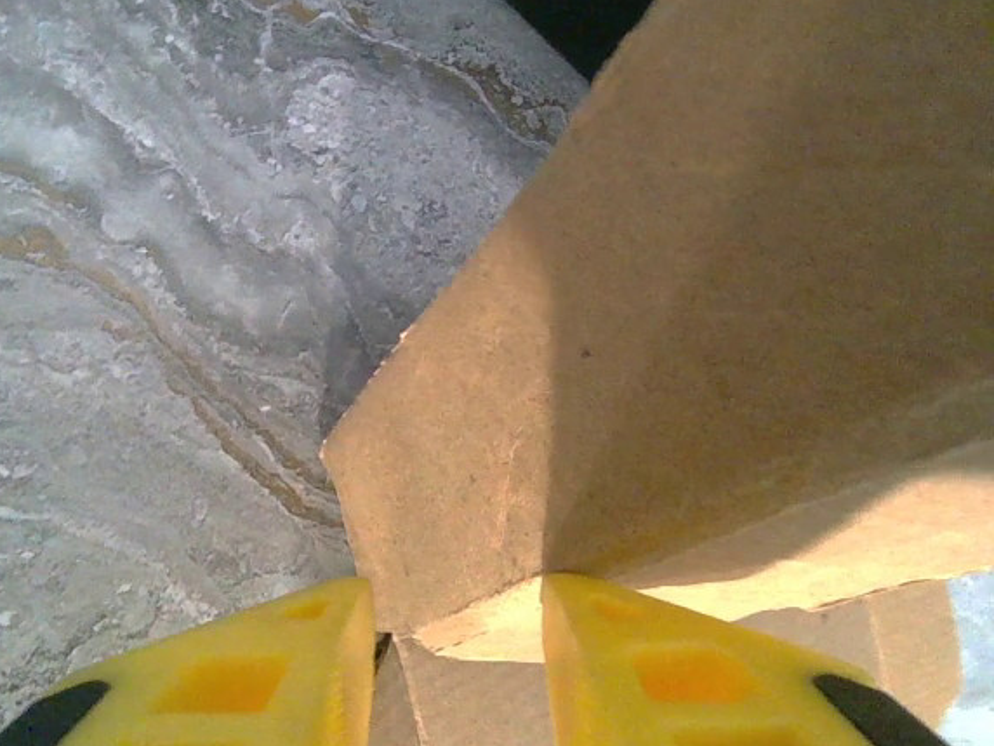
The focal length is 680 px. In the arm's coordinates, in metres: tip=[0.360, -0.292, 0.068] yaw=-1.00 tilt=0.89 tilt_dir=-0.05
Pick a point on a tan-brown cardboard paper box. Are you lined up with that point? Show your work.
Tan-brown cardboard paper box: pixel (668, 439)
Where the gripper would land if lowered straight down: (306, 585)
Error right in the image ~ 0.009 m
Error up in the image ~ 0.022 m
Image right, in the arm's axes = (cos(yaw), sin(yaw)) = (cos(-1.00), sin(-1.00)) = (0.540, -0.841)
Image up, in the arm's axes = (-sin(yaw), cos(yaw)) = (0.841, 0.540)
Move = error right * image right + error up * image up = 0.009 * (0.540, -0.841) + 0.022 * (0.841, 0.540) = (0.023, 0.004) m
New position = tip + move = (0.360, -0.292) + (0.023, 0.004) = (0.383, -0.288) m
Distance to move = sqrt(0.023**2 + 0.004**2) = 0.023 m
Lined up (within 0.02 m)? 0.023 >= 0.02, so no
